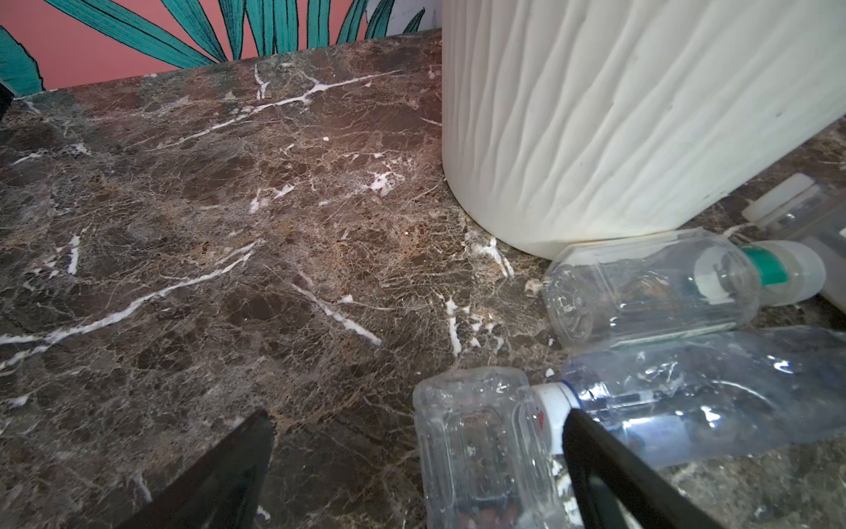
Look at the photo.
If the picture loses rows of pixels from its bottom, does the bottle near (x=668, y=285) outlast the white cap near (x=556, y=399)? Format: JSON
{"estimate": "yes"}
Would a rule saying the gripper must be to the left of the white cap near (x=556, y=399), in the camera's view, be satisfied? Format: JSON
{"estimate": "yes"}
